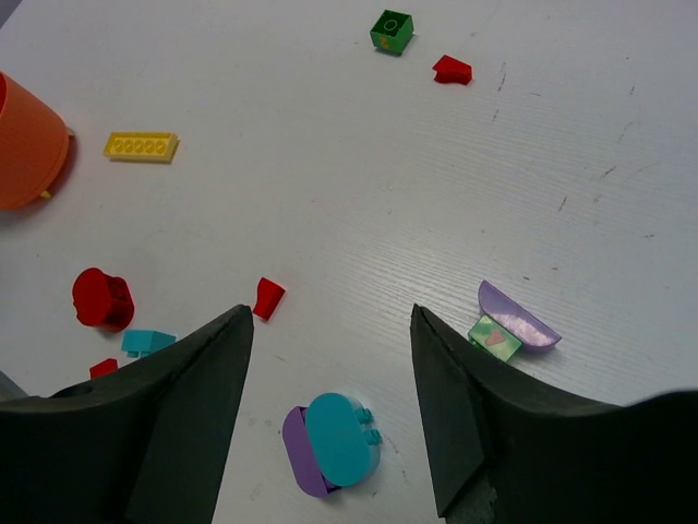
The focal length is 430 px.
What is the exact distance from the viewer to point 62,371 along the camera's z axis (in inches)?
16.90

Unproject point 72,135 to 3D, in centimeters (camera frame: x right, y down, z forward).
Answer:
(-35.7, -17.1, 54.4)

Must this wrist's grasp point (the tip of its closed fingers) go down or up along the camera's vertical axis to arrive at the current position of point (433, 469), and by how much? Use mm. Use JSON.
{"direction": "down", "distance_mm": 39}

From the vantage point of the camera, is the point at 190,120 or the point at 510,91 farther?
the point at 190,120

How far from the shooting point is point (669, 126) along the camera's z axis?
1.102 feet

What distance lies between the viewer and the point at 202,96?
50.6 centimetres

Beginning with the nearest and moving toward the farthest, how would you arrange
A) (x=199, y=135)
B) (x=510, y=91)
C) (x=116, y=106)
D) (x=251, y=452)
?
1. (x=251, y=452)
2. (x=510, y=91)
3. (x=199, y=135)
4. (x=116, y=106)

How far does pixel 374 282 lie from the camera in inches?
14.32

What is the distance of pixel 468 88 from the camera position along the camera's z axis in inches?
15.83

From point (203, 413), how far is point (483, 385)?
66 millimetres

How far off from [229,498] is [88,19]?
2.307 ft

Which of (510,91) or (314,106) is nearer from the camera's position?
(510,91)

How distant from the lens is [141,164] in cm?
49.8

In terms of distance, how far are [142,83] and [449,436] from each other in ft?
1.983

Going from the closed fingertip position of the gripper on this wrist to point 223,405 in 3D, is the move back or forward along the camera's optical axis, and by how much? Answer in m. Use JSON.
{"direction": "back", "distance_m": 0.031}

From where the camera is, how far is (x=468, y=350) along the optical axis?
4.05 inches

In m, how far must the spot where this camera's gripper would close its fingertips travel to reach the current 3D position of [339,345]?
0.210

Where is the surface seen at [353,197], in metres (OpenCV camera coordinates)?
(0.004, -0.066, 0.398)

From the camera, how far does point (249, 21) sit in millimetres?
528

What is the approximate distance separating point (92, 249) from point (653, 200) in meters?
0.542

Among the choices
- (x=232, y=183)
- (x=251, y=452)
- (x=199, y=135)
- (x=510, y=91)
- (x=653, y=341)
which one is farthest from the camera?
(x=199, y=135)

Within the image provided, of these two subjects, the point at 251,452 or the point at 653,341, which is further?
the point at 251,452

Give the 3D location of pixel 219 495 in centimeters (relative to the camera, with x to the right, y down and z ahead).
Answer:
(-10.4, 18.2, 34.0)

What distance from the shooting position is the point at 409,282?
1.164 feet

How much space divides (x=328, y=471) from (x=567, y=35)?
16.77 inches

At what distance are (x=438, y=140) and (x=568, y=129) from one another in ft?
0.357

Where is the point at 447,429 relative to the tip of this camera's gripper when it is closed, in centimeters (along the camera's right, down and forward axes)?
(2.9, 2.1, -5.0)
